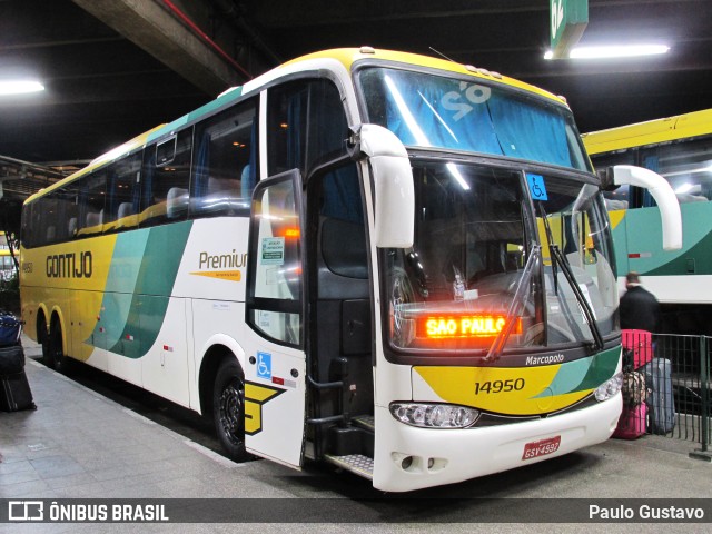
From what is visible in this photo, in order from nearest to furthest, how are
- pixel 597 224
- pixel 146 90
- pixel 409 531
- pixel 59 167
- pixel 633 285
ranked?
pixel 409 531 < pixel 597 224 < pixel 633 285 < pixel 146 90 < pixel 59 167

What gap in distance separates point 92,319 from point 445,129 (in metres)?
7.47

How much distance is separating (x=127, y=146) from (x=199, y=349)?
401 centimetres

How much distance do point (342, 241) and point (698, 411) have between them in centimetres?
489

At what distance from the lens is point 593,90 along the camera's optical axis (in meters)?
16.2

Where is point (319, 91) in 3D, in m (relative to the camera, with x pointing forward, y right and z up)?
(4.76, -0.29, 1.42)

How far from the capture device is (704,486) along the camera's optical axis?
4883 millimetres

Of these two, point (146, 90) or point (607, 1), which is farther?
point (146, 90)

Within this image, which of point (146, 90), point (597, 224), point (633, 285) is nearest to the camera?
point (597, 224)

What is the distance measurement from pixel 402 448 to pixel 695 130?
754 centimetres

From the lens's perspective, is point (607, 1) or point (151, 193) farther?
point (607, 1)

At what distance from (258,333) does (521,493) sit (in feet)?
8.32

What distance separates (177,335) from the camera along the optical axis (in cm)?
686

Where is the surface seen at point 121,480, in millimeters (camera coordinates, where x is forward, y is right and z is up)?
(5109, -2040, -1855)

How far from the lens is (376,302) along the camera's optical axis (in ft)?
13.3

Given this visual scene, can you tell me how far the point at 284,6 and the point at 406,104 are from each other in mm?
8263

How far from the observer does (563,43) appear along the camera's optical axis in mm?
6785

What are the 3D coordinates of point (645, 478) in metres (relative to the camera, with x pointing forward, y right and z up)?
(5.06, 2.50, -1.83)

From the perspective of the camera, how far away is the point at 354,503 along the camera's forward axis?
4.56 meters

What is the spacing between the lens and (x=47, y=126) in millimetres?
19359

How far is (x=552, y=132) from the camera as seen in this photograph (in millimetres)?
5203

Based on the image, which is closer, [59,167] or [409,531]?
[409,531]

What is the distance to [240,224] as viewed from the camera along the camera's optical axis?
5.55 meters
